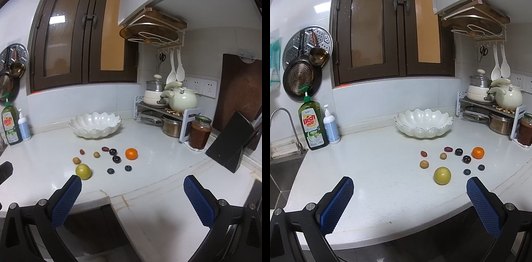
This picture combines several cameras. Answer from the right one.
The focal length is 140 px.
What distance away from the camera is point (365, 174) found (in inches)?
15.69

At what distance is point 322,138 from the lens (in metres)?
0.568

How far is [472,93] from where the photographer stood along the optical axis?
672 mm

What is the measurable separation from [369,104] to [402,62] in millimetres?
304

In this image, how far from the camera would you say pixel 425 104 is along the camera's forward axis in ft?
2.586

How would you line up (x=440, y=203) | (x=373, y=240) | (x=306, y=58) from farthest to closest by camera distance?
1. (x=306, y=58)
2. (x=440, y=203)
3. (x=373, y=240)

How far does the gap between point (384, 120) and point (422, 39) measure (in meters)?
0.548

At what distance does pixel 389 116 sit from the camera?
2.441 feet

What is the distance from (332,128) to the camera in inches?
22.56

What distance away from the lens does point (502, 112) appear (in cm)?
51.6

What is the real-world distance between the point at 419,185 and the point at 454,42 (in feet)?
2.965

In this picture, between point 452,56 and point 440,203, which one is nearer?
point 440,203

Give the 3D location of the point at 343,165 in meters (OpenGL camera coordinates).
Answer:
(-0.205, -0.120, -0.447)

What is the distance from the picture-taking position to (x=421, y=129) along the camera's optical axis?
0.521m

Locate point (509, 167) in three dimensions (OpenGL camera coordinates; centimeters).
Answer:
(36.9, -12.1, -34.7)

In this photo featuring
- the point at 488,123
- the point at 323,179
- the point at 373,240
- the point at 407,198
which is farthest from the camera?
the point at 488,123

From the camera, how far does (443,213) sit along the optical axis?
254 mm

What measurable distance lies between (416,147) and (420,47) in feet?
1.994

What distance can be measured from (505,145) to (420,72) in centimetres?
61.0

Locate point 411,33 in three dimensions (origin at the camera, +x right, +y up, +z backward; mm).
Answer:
(53, 575, -658)

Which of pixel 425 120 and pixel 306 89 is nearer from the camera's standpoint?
pixel 306 89

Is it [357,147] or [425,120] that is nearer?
[357,147]

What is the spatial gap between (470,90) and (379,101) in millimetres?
509
